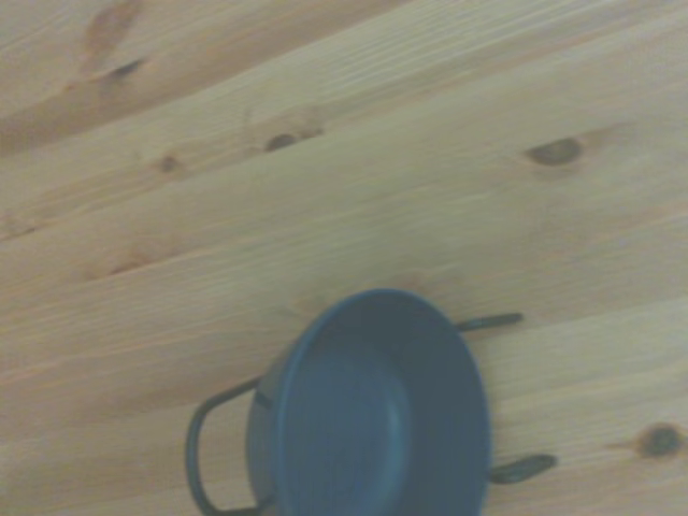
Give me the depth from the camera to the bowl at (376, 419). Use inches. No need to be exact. Close to 13 in.
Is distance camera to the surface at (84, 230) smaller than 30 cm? No.
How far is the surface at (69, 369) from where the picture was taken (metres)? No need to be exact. About 0.43 m.
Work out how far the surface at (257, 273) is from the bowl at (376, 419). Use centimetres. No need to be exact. Looks like 11 cm.
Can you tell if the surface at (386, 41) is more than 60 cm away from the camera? No.
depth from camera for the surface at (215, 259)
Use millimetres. That's 400 mm.
